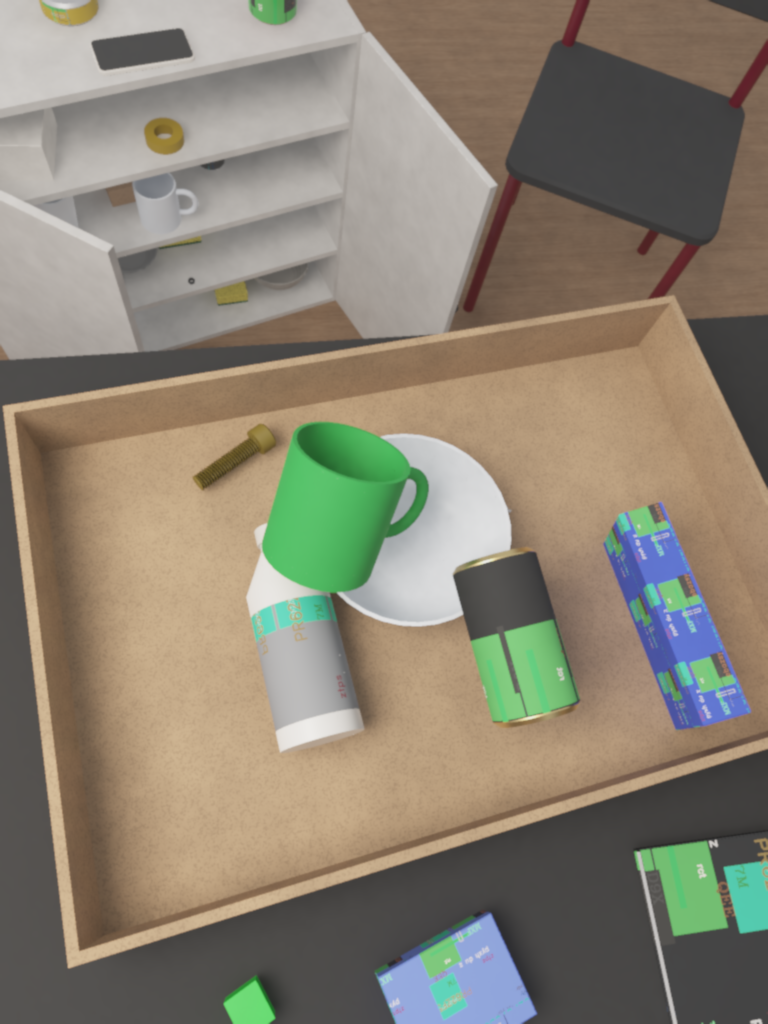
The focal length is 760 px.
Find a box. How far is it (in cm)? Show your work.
Position in the image: (673, 620)
Endpoints: (631, 511), (713, 722)
Size in pixels = sqrt((713 - 631)**2 + (722 - 511)**2) = 226 px
Actual size ~ 16.9 cm
Depth = focal length * actual size / size in pixels = 760 * 16.9 / 226 = 56.8 cm
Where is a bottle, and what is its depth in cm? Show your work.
Position in the image: (301, 660)
Endpoints: (256, 643), (337, 624)
Size in pixels = sqrt((337 - 256)**2 + (643 - 624)**2) = 83 px
Actual size ~ 6.3 cm
Depth = focal length * actual size / size in pixels = 760 * 6.3 / 83 = 57.7 cm
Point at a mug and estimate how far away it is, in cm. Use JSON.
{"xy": [336, 510], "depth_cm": 51.3}
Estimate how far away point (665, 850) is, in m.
0.596
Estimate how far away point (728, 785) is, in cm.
63.3
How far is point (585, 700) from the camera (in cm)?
64.3
